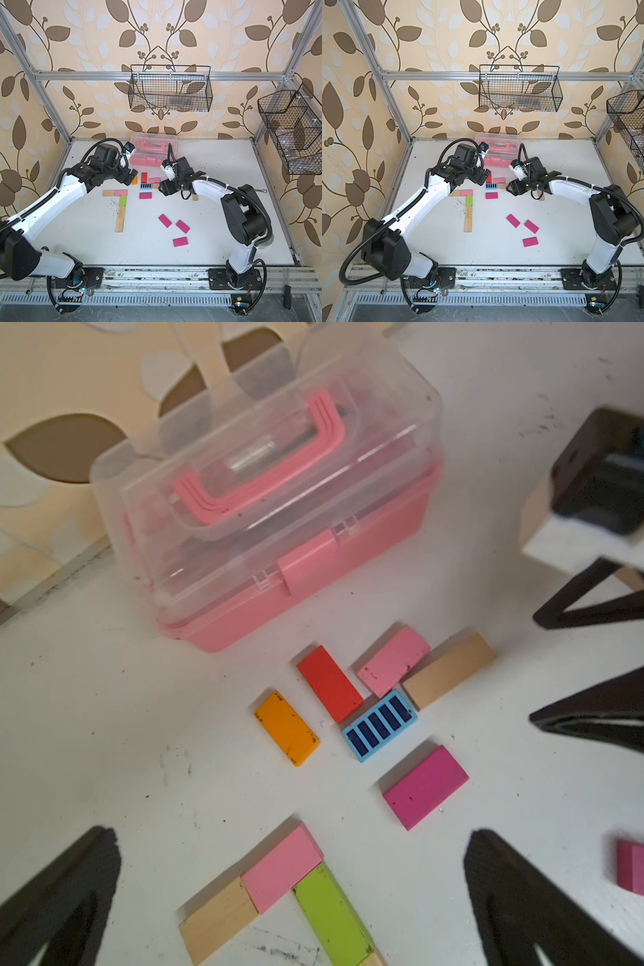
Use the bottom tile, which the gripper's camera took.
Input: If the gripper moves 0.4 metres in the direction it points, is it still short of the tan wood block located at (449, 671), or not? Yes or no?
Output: no
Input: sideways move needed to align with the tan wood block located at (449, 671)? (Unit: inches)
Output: 5.0 inches right
